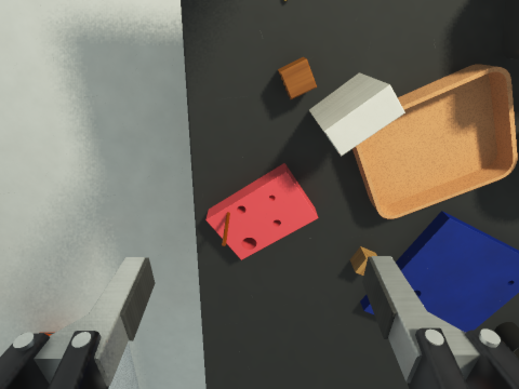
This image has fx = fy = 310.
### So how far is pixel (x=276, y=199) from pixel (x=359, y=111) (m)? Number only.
0.137

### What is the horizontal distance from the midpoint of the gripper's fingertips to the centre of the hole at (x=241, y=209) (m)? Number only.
0.100

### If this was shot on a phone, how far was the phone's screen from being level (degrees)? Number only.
28

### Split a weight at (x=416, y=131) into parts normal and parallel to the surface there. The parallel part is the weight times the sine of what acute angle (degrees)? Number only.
0

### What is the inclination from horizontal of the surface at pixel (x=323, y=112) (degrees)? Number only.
90

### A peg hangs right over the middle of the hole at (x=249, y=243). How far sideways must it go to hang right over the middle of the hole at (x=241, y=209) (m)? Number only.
0.048

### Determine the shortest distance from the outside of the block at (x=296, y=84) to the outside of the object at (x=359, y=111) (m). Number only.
0.020

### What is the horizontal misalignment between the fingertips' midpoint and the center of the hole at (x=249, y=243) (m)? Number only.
0.146

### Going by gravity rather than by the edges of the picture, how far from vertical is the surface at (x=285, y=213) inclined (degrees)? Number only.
90

